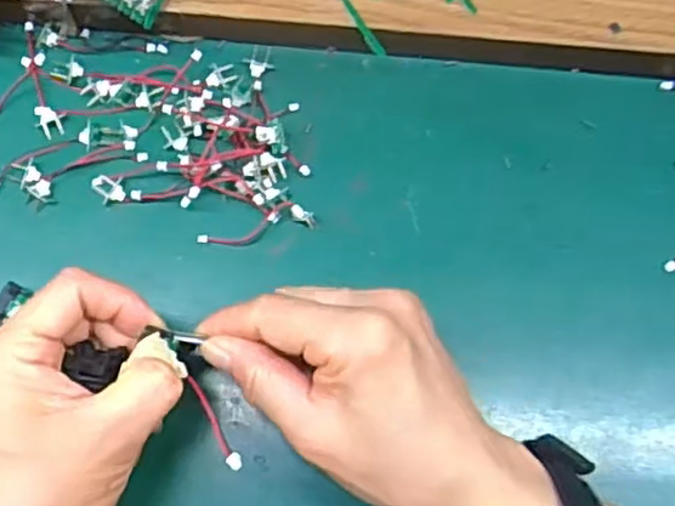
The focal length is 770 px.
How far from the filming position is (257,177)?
37.7cm

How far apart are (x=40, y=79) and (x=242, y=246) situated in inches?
5.49

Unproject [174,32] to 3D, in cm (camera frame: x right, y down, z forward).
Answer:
(-8.6, -11.5, 39.0)

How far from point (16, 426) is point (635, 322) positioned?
0.28 metres

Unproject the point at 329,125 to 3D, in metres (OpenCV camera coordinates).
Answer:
(-0.005, -0.066, 0.393)

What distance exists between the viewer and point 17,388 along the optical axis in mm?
260

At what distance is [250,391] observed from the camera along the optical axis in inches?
11.51

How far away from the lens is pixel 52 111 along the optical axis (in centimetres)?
38.4

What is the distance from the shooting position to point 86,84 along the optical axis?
15.26 inches

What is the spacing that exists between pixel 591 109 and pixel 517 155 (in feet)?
0.16

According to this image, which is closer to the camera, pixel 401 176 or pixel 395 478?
pixel 395 478

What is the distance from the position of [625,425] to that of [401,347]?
155mm

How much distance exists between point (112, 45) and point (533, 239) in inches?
9.39

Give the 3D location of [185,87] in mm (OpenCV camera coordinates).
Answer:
(-80, -86, 391)

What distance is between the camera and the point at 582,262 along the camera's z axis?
15.17 inches

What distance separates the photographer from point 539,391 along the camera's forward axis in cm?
37.1

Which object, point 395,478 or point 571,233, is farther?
point 571,233

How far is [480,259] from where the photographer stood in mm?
387

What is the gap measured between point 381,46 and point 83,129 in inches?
6.17

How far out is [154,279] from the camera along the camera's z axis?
1.222 ft
